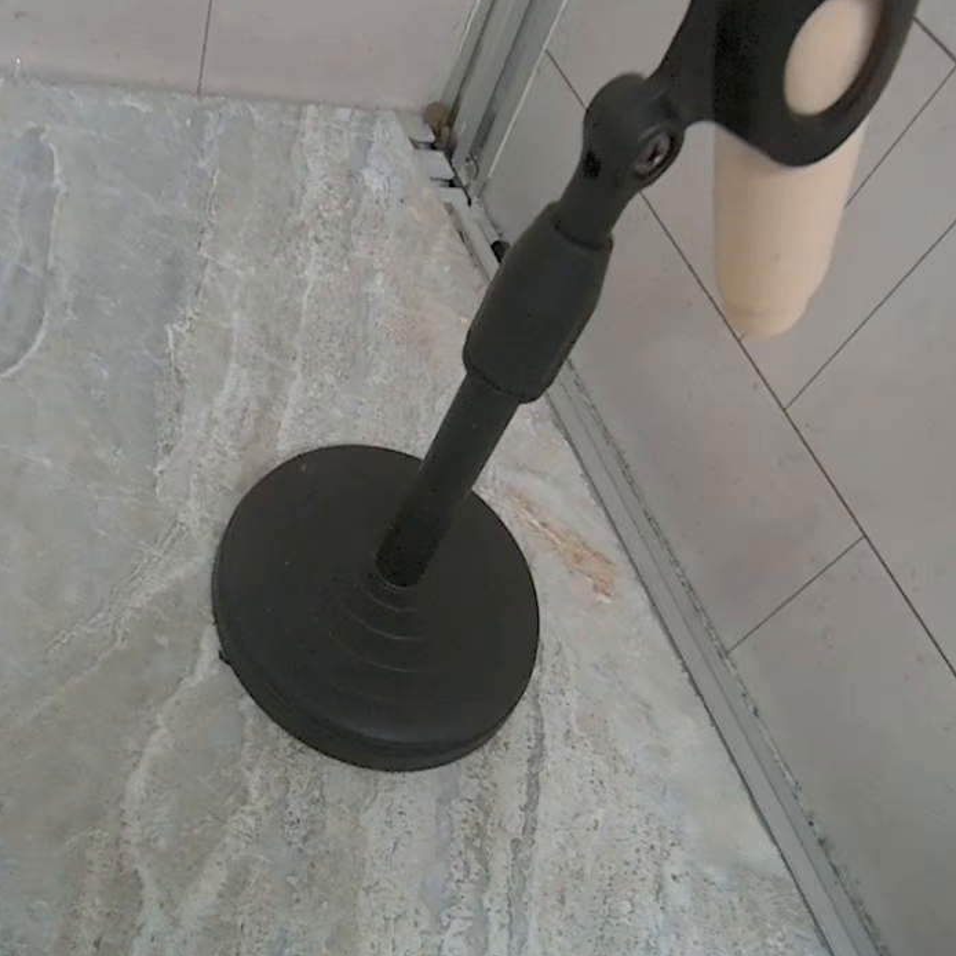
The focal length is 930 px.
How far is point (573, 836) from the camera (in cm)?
31.4
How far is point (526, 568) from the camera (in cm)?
35.8
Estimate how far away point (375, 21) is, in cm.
49.6
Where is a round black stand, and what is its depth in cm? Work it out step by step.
Pixel: (389, 671)
Opposite edges: (231, 519), (519, 701)
Size in the image = √((519 − 231)² + (701 − 519)²) = 341 px
Real size ≈ 11.7 cm
Depth = focal length × real size ÷ size in the image = 930 × 11.7 ÷ 341 = 31.9 cm
